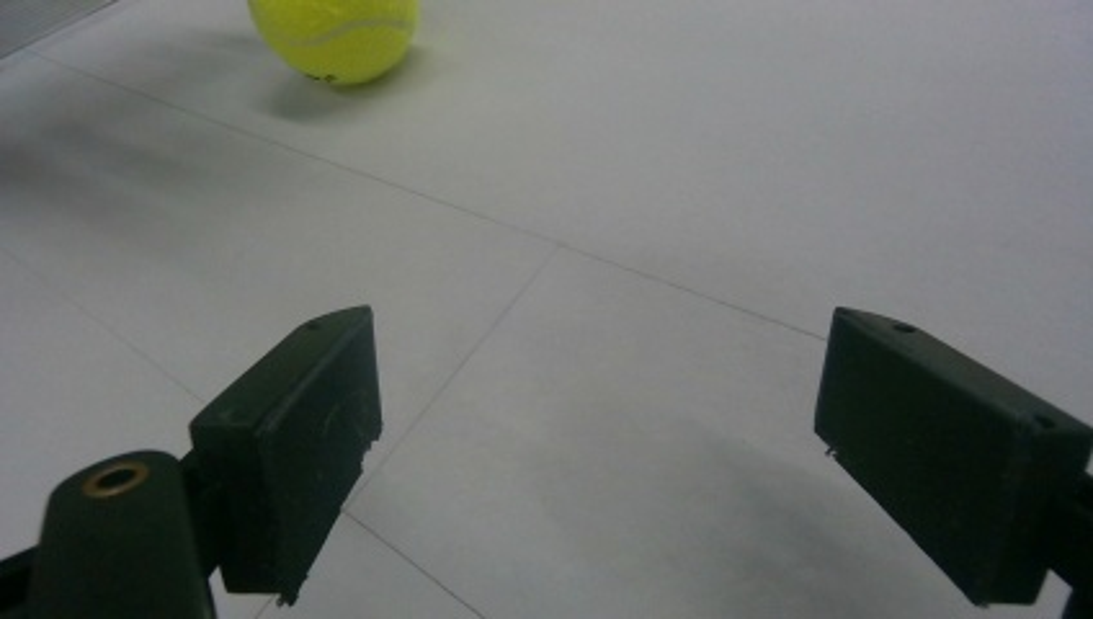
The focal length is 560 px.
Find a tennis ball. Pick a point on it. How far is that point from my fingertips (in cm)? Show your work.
Where the fingertips would meet: at (589, 341), depth ≈ 11.2 cm
Tennis ball: at (338, 39), depth ≈ 21.5 cm
Forward = object depth - fingertip depth = 21.5 - 11.2 = 10.3 cm
Right of the fingertips ≈ -8.9 cm
Down from the fingertips ≈ -11.0 cm
Distance = sqrt(forward^2 + right^2 + down^2) = sqrt(10.3^2 + (-8.9)^2 + (-11.0)^2) = 17.5 cm
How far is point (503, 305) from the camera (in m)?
0.159
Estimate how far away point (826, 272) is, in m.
0.149
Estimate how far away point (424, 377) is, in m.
0.147
